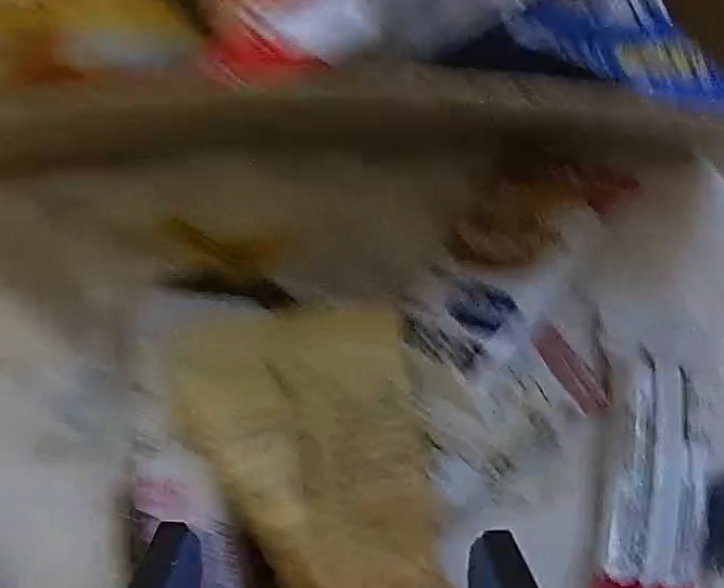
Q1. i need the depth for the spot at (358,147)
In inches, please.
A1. Approximately 7.6 in.

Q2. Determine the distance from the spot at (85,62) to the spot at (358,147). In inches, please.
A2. Approximately 3.3 in.

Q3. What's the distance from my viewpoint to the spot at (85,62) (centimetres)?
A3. Approximately 13.3 cm.

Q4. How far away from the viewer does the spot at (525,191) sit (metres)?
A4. Approximately 0.184 m.

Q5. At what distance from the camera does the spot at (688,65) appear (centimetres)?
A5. Approximately 15.3 cm.

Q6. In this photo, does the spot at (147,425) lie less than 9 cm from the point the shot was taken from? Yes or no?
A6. No.

